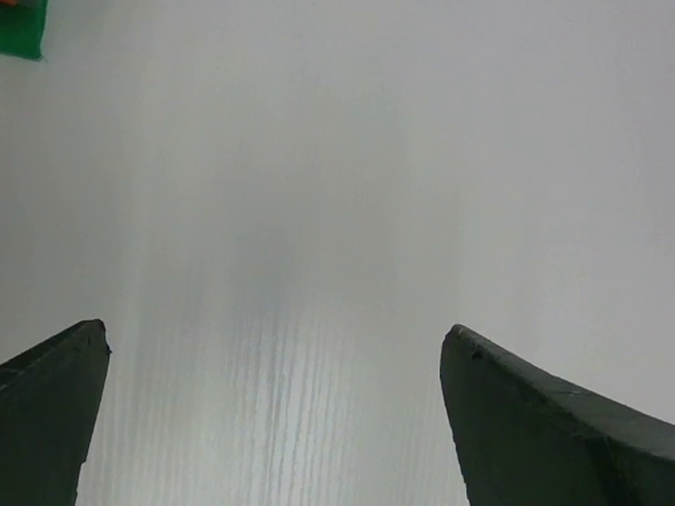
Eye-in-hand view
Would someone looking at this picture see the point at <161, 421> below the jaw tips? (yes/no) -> yes
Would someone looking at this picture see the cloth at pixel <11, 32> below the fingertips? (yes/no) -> no
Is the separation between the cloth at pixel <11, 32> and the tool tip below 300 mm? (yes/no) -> yes
